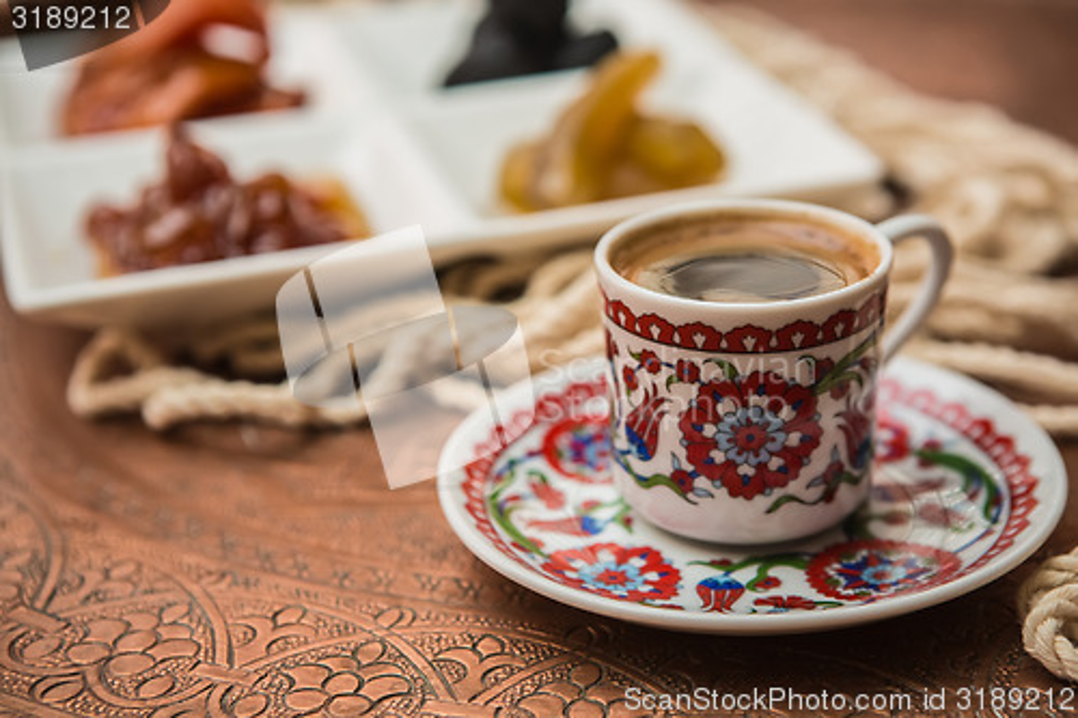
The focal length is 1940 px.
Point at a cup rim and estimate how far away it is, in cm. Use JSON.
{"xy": [749, 208], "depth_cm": 39.4}
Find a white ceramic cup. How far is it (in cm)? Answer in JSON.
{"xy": [751, 382], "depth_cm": 36.0}
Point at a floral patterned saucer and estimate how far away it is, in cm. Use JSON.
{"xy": [805, 585], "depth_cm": 36.3}
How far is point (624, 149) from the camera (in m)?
0.547
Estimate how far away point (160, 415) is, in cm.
44.7
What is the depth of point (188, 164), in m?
0.511
